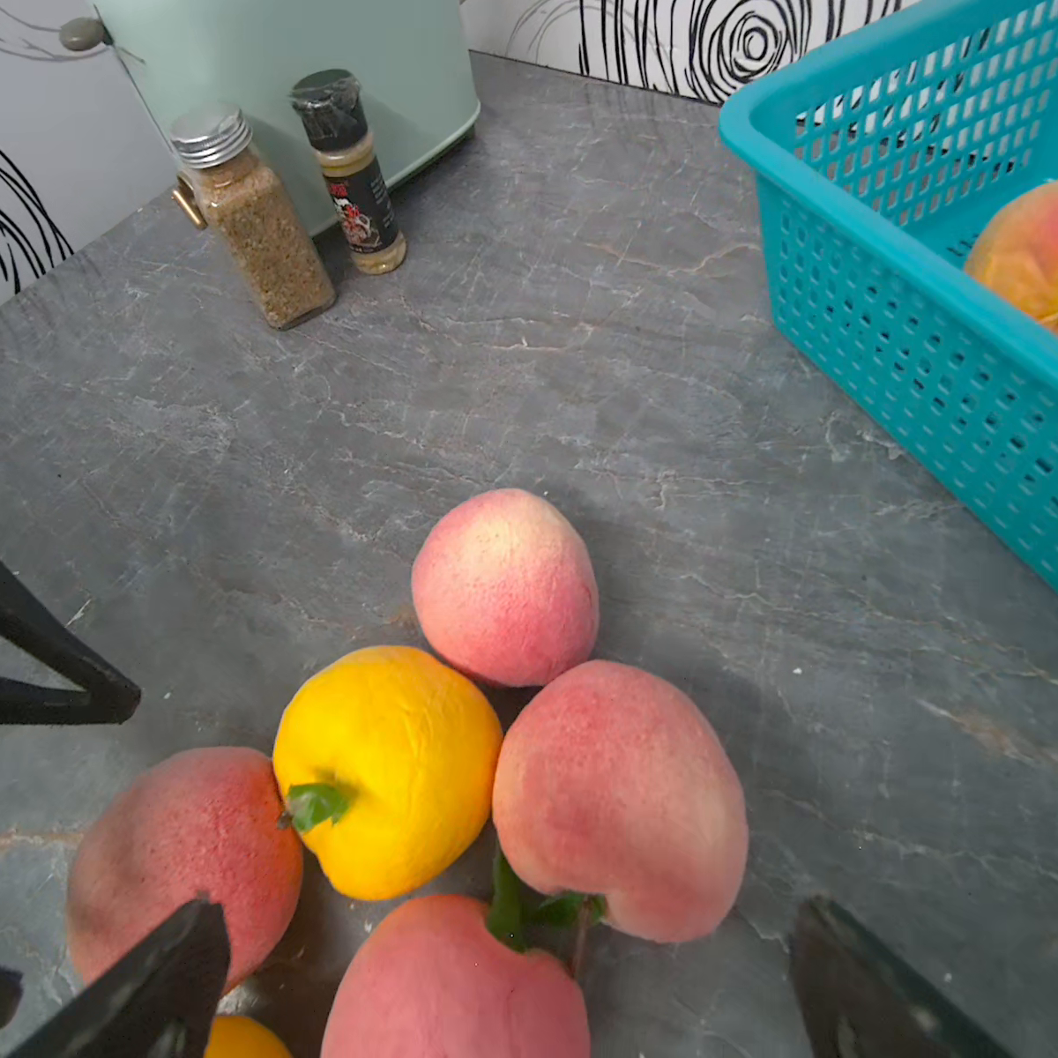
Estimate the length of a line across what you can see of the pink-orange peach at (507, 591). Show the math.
Actual span ≈ 6.9 cm
Edges: (427, 640), (583, 545)
Span in pixels = √((583 - 427)² + (640 - 545)²) = 183 px
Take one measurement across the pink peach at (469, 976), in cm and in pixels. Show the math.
Actual span ≈ 6.4 cm
Edges: (344, 976), (569, 976)
Span in pixels = 569 - 344 = 225 px
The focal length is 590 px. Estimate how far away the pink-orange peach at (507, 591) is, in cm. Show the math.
Depth = focal length · actual span / span in pixels = 590 · 6.9 / 183 = 22.2 cm
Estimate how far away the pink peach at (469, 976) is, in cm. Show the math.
Depth = focal length · actual span / span in pixels = 590 · 6.4 / 225 = 16.8 cm
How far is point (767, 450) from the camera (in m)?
0.297
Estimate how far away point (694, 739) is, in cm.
17.9
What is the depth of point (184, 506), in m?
0.345
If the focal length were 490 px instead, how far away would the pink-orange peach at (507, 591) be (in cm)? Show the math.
Depth = focal length · actual span / span in pixels = 490 · 6.9 / 183 = 18.5 cm
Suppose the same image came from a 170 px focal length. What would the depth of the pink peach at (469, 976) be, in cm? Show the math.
Depth = focal length · actual span / span in pixels = 170 · 6.4 / 225 = 4.8 cm
